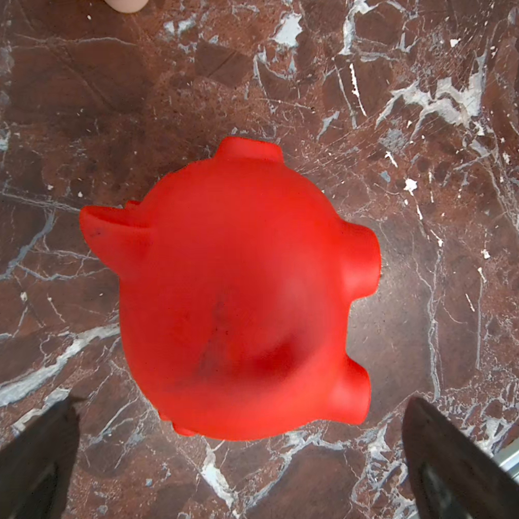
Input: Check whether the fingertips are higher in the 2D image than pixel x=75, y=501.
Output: yes
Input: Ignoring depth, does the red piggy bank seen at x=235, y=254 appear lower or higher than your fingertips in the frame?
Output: higher
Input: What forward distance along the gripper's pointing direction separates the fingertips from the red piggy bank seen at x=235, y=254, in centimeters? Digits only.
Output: 3.3
